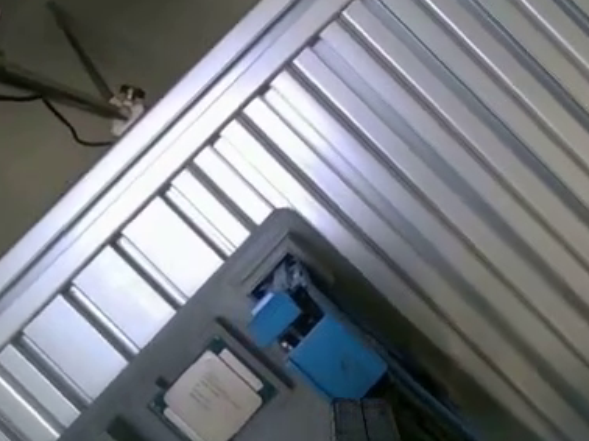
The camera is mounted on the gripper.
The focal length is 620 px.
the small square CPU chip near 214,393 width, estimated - 2 inches.
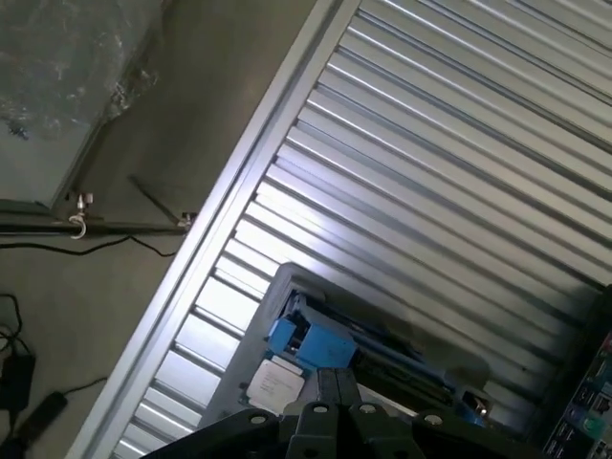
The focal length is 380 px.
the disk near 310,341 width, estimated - 1 inch.
